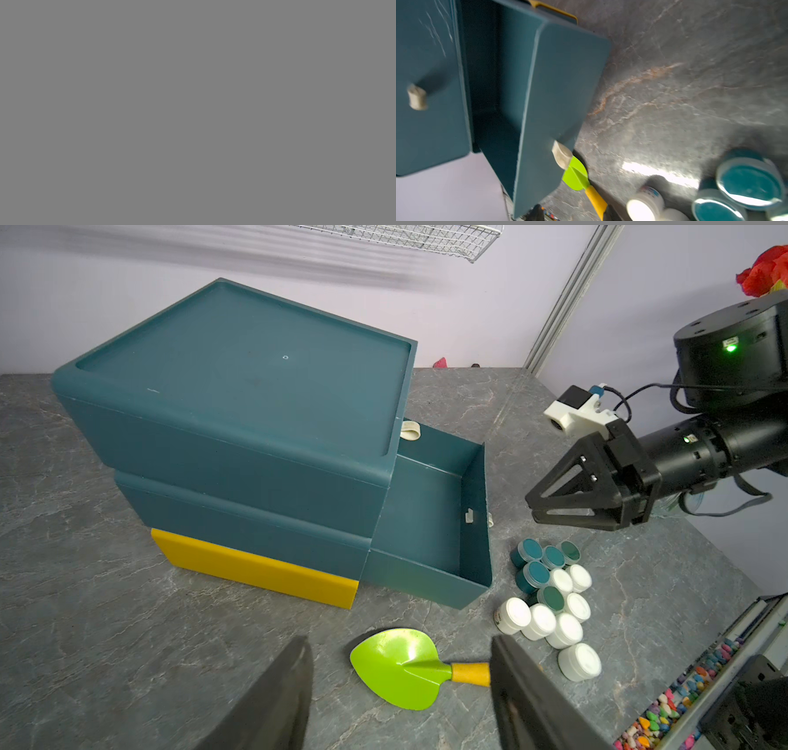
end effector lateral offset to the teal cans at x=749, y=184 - right: 13 cm
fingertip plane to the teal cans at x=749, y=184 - 2 cm
